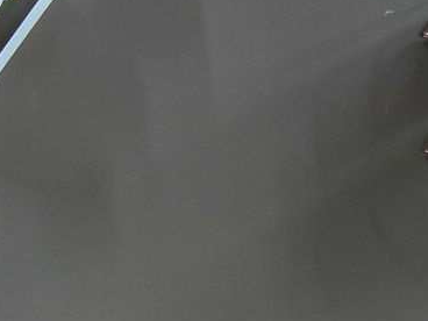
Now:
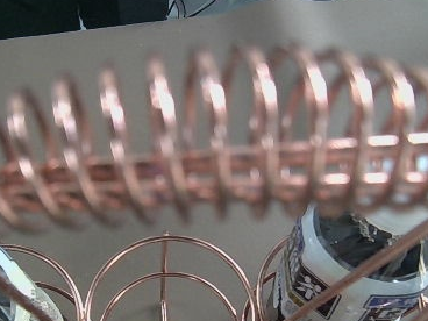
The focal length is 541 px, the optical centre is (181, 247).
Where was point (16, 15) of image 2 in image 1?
out of view
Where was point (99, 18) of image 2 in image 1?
out of view
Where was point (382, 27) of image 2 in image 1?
out of view
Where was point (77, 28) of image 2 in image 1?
out of view
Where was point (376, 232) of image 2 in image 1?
out of view
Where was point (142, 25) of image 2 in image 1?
out of view
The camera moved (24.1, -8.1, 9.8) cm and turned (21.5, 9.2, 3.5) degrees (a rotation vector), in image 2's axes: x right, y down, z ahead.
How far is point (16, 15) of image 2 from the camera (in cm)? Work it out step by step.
In image 1: out of view, so can't triangulate
Depth ≈ 55.3 cm
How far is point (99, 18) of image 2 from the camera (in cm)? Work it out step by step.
In image 1: out of view, so can't triangulate
Depth ≈ 56.2 cm
